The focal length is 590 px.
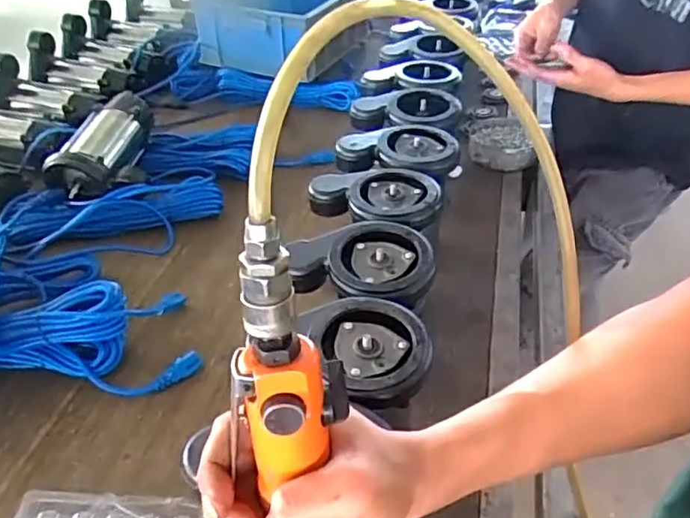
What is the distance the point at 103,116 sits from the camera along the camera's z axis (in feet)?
3.553

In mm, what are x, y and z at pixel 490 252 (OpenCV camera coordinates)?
(237, -10, 953)

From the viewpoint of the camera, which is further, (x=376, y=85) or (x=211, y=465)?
(x=376, y=85)

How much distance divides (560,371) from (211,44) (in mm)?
1279

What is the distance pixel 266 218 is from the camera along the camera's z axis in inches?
9.18

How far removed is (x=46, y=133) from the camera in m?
1.131

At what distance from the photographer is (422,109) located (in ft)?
3.032

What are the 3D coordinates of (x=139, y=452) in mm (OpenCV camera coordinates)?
(-234, 220, 676)

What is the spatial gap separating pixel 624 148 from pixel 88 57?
49.77 inches

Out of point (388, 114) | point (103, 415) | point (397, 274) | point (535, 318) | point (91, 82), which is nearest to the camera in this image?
point (397, 274)

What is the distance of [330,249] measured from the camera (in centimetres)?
65.0

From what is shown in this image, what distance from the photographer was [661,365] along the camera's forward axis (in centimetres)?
34.9

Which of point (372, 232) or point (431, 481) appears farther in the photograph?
point (372, 232)

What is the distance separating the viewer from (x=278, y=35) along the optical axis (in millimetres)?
1298

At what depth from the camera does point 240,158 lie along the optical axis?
44.34 inches

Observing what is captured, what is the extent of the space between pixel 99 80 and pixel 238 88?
304 mm

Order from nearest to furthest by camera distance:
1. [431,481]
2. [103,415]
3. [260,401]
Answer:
[260,401] < [431,481] < [103,415]

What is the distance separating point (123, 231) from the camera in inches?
39.52

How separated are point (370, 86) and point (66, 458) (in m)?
0.713

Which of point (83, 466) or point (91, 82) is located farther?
point (91, 82)

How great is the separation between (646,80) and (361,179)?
1.845ft

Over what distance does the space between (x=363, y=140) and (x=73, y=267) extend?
1.518ft

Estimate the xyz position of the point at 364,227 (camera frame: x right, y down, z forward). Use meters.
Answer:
(0.022, -0.035, 0.665)
